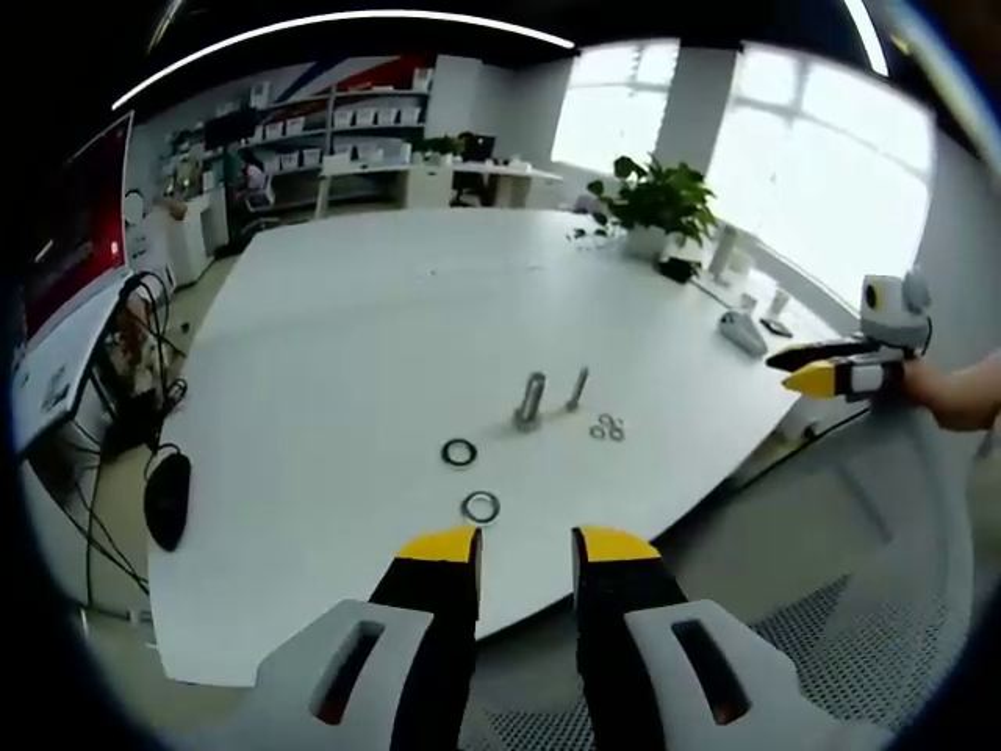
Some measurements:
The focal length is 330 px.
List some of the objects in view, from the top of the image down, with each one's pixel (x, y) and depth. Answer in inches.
1. green potted plant: [438, 149]; 105.3 in
2. green potted plant: [654, 204]; 32.4 in
3. small metal bolt: [526, 415]; 13.7 in

